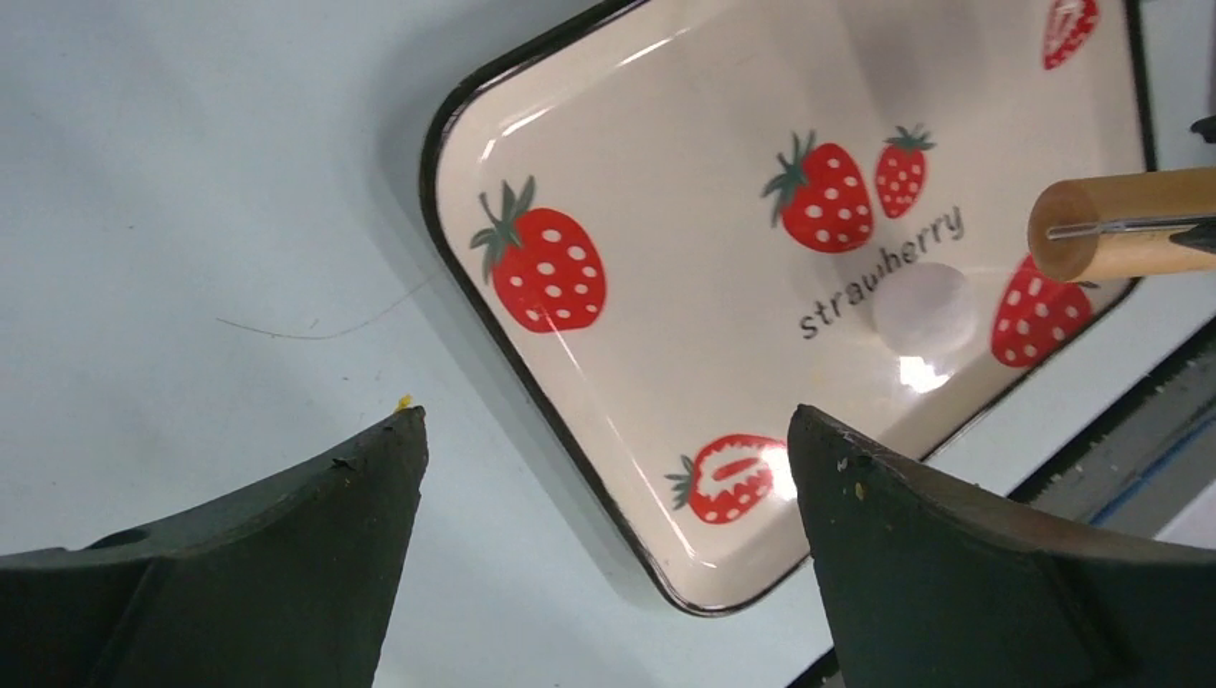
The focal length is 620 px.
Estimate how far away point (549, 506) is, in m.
0.27
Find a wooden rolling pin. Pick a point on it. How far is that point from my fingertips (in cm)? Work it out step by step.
Where the fingertips would meet: at (605, 424), depth: about 14.9 cm
Wooden rolling pin: at (1124, 225), depth: about 22.8 cm
Ahead = object depth - fingertip depth = 22.8 - 14.9 = 7.9 cm
Right of the fingertips: about 19.3 cm
Down from the fingertips: about -6.4 cm
Total distance = sqrt(ahead^2 + right^2 + down^2) = sqrt(7.9^2 + 19.3^2 + (-6.4)^2) = 21.8 cm
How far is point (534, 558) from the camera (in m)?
0.27
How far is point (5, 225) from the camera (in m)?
0.18
